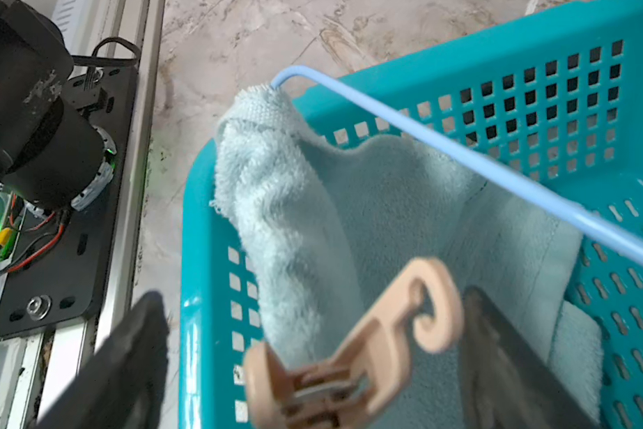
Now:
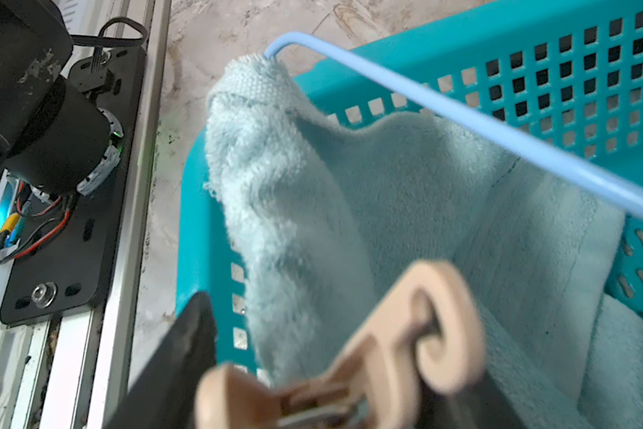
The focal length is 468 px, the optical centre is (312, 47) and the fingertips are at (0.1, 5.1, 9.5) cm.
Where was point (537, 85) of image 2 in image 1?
[505, 111]
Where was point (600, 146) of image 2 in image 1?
[561, 166]
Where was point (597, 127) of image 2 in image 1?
[559, 149]
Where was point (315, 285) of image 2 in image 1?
[317, 287]
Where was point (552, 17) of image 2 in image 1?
[517, 52]
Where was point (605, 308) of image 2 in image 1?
[565, 313]
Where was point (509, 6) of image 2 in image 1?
[480, 41]
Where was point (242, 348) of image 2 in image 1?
[240, 351]
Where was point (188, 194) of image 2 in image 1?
[190, 210]
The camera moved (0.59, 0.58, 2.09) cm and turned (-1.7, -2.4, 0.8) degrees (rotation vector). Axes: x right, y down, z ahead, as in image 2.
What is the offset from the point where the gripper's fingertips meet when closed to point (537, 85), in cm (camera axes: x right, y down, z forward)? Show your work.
Match in image 1: (505, 111)
Lens distortion: small, but non-square pixels can throw off triangulation
Depth ≈ 21.0 cm
Right of the camera = (x - centre x) * depth / focal length = (537 - 312) * 21.0 / 468 = 10.1 cm
Down from the camera = (y - centre y) * depth / focal length = (85 - 47) * 21.0 / 468 = 1.7 cm
Offset = (right, down, depth) - fingertips = (10.1, 1.7, 21.0) - (0.1, 5.1, 9.5) = (10.0, -3.4, 11.5) cm
Would closing now pinch that exact spot? no
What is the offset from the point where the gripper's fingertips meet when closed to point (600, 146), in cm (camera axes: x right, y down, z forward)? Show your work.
Match in image 1: (561, 166)
Lens distortion: small, but non-square pixels can throw off triangulation
Depth ≈ 23.4 cm
Right of the camera ≈ 14.4 cm
Down from the camera ≈ 4.6 cm
Offset = (right, down, depth) - fingertips = (14.4, 4.6, 23.4) - (0.1, 5.1, 9.5) = (14.3, -0.5, 13.9) cm
Would closing now pinch that exact spot? no
